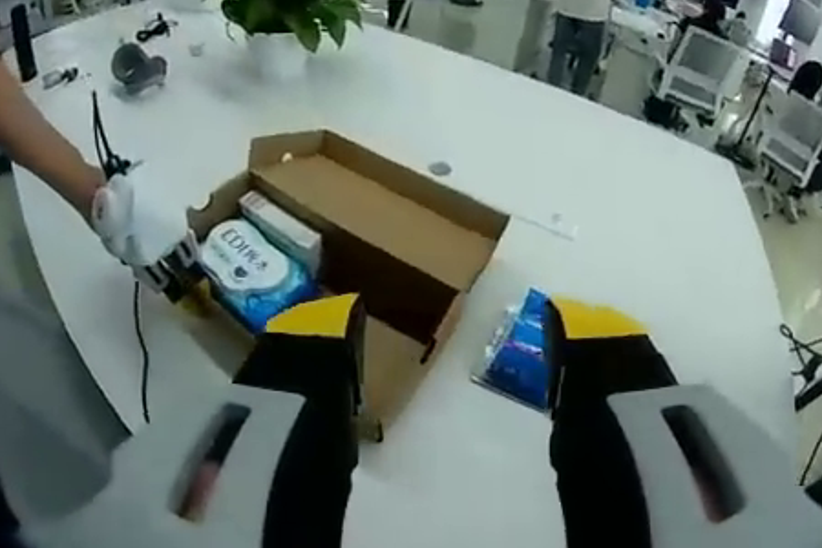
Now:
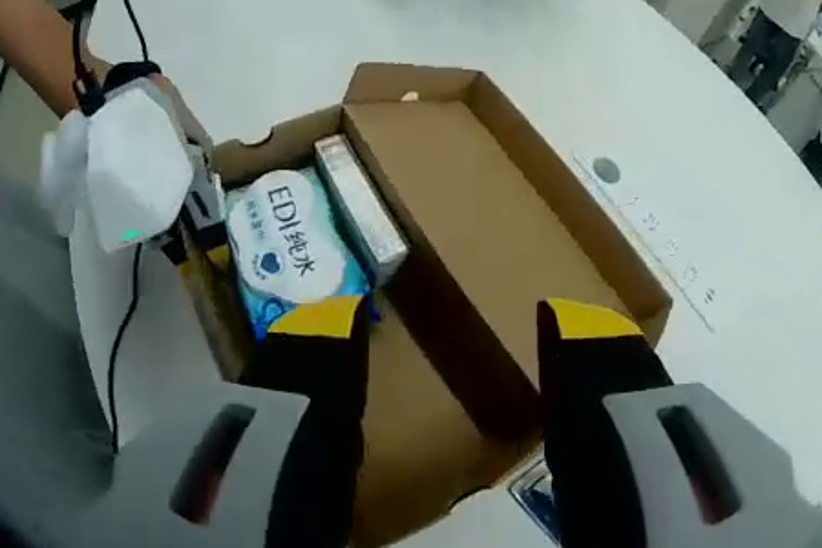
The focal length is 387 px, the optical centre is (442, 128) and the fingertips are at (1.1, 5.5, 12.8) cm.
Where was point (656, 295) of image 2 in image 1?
[497, 219]
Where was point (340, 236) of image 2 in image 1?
[274, 247]
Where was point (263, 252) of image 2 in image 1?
[234, 268]
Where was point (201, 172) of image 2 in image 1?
[187, 223]
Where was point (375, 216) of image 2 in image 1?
[294, 226]
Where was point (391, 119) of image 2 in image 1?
[283, 169]
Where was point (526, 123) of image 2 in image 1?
[372, 153]
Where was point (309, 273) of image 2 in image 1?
[267, 268]
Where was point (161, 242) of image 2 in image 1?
[163, 285]
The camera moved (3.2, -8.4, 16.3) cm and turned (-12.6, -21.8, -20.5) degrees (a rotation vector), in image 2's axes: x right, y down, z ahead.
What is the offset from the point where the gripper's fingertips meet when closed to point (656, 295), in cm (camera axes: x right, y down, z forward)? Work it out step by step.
Match in image 1: (497, 219)
Lens distortion: too large to triangulate
Depth by eye ≈ 27.6 cm
Right of the camera ≈ 18.6 cm
Down from the camera ≈ 14.5 cm
Offset = (right, down, depth) - fingertips = (18.6, 14.5, 27.6) - (1.1, 5.5, 12.8) = (17.5, 9.0, 14.8) cm
Would closing now pinch that exact spot? no
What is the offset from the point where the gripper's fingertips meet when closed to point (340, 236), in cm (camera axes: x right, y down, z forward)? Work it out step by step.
Match in image 1: (274, 247)
Lens distortion: significant, but it mostly cancels in the depth
Corrected for the turn = (274, 247) rotated by (12.6, 21.8, 20.5) degrees = (418, 119)
Shift in y = 119 - 236 = -117 px
Pixels from centre = 119 - 128 = -9 px
Depth = (focal length × move down - pixels from centre × move ahead) / shift = (387 × (-8.4) - (-9) × 16.3) / (-117) = (-3250.8 - (-146.7)) / (-117) = -3104.1 / (-117) = 26.5 cm
Right of the camera ≈ -7.4 cm
Down from the camera ≈ 7.8 cm
Offset = (right, down, depth) - fingertips = (-7.4, 7.8, 26.5) - (1.1, 5.5, 12.8) = (-8.5, 2.3, 13.7) cm
Would closing now pinch that exact spot? no
